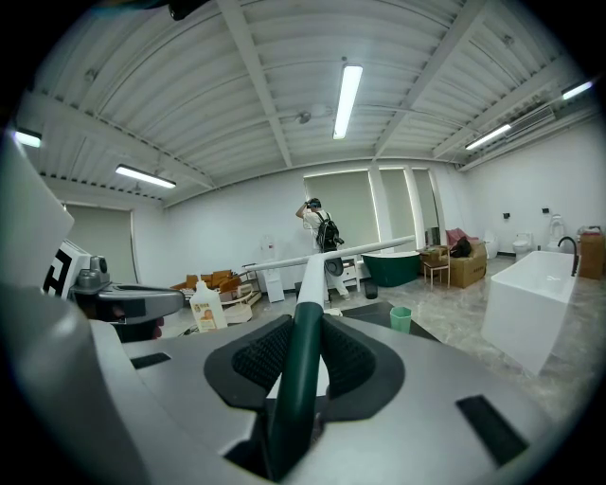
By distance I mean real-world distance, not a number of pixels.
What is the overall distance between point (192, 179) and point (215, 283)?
2.37m

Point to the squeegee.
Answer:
[295, 408]

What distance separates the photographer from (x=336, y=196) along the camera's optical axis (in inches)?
126.70

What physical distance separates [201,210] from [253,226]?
1616 mm

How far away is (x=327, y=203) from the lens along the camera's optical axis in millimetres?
3228

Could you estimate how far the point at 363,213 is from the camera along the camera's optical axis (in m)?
3.22

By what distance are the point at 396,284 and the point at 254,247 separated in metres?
3.15

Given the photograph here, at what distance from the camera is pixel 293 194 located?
10.421 ft

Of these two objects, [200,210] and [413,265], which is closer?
[413,265]

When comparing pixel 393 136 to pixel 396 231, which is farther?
pixel 396 231

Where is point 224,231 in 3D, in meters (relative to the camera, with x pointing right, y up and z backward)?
(-2.045, 0.352, -3.214)

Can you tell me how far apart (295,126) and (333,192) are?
1653mm

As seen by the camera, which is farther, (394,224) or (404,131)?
(394,224)

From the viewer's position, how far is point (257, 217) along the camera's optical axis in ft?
10.48

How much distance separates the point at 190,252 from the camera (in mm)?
3230

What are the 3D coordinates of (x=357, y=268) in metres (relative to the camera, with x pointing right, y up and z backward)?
(0.946, -0.436, -2.670)

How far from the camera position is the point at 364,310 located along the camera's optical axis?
25.22 inches

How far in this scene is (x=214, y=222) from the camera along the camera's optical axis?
3.21m
